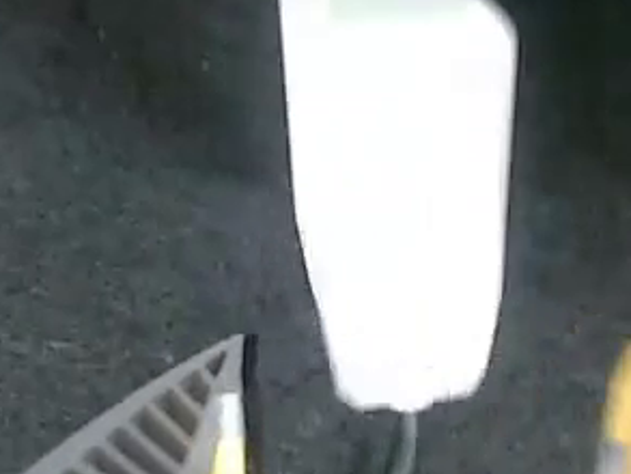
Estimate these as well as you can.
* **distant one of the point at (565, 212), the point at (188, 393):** point at (565, 212)
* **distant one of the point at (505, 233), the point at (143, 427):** point at (505, 233)
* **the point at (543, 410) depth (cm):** 16.1
